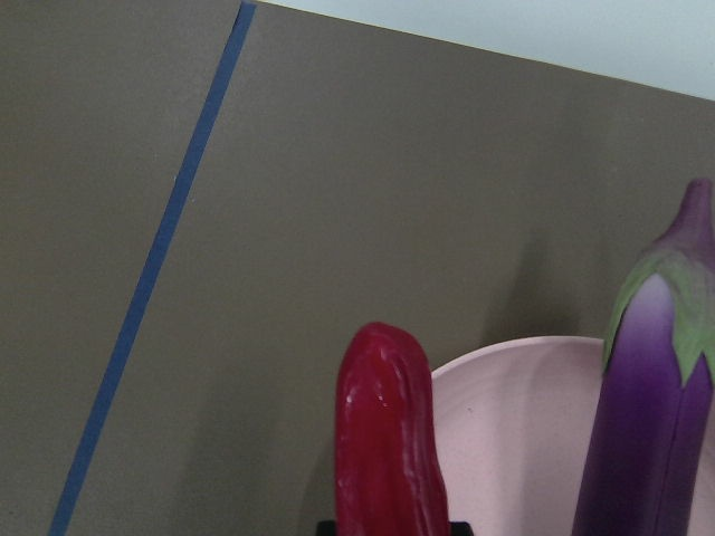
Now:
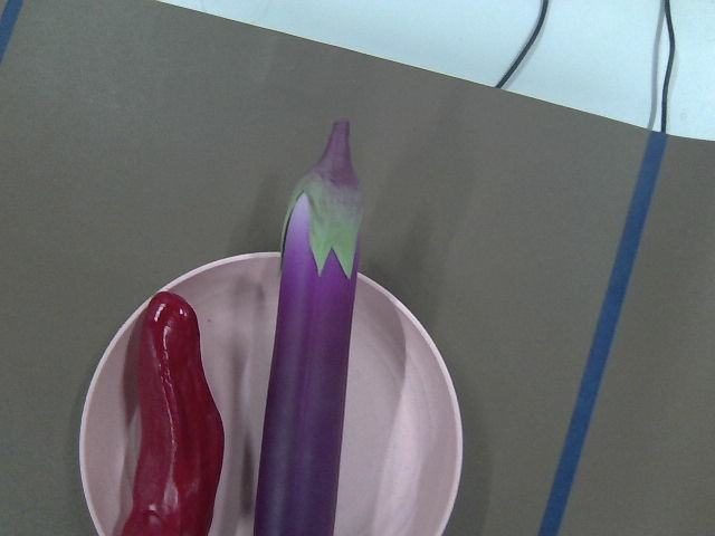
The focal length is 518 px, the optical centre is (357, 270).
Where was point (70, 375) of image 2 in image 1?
[298, 465]
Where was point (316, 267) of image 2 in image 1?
[679, 376]
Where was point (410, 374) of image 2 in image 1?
out of view
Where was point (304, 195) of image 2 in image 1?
[657, 278]
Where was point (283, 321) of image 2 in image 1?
[615, 438]
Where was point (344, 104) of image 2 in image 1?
[630, 148]
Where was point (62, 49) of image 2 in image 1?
[286, 92]
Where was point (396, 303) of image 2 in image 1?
out of view
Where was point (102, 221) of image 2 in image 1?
[333, 287]
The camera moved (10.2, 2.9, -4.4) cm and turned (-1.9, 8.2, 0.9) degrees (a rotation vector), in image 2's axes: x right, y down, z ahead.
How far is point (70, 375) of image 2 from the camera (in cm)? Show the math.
Same point in image 1: (298, 465)
Lens distortion: small
Without the rotation = (298, 465) rotated by (1.9, -8.2, -0.9) degrees = (225, 452)
Parallax in x = 225 − 70 = 155 px
Pixels from centre = 225 − 357 = -132 px
Depth = (focal length × move right − pixels from centre × move ahead) ÷ parallax = (518 × 10.2 − (-132) × (-4.4)) ÷ 155 = (5283.6 − 580.8) ÷ 155 = 4702.8 ÷ 155 = 30.3 cm
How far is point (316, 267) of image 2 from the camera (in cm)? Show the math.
Same point in image 1: (679, 376)
Lens distortion: small
Without the rotation = (679, 376) rotated by (1.9, -8.2, -0.9) degrees = (584, 347)
Parallax in x = 584 − 316 = 268 px
Pixels from centre = 584 − 357 = 227 px
Depth = (focal length × move right − pixels from centre × move ahead) ÷ parallax = (518 × 10.2 − 227 × (-4.4)) ÷ 268 = (5283.6 − (-998.8)) ÷ 268 = 6282.4 ÷ 268 = 23.4 cm
